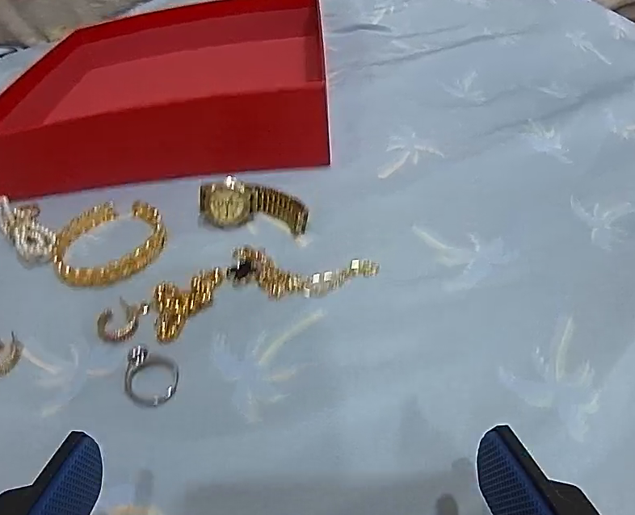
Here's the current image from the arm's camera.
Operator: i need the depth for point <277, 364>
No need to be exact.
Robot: Approximately 173 mm.
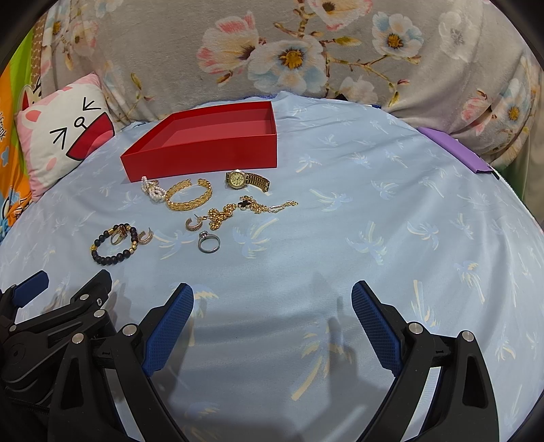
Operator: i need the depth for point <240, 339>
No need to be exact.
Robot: Approximately 122 mm.
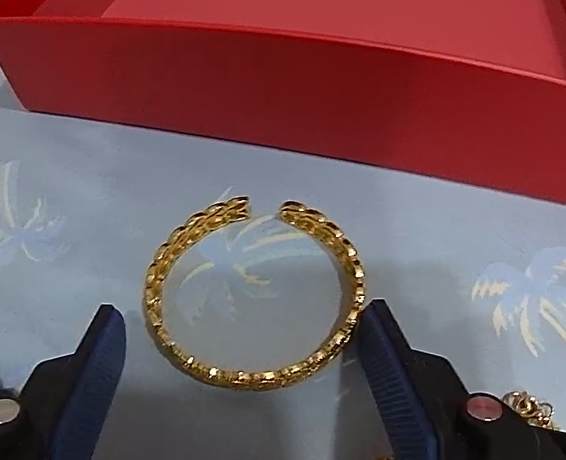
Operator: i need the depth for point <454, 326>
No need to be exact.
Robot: Approximately 126 mm.
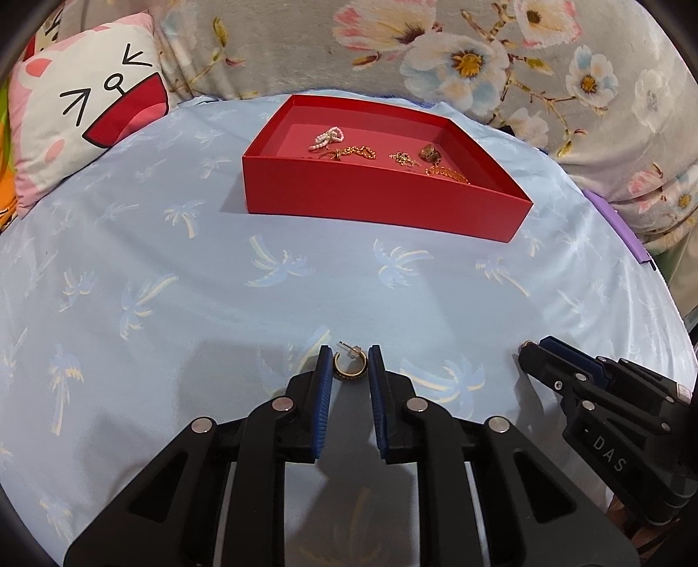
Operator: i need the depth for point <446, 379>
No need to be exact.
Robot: Approximately 129 mm.
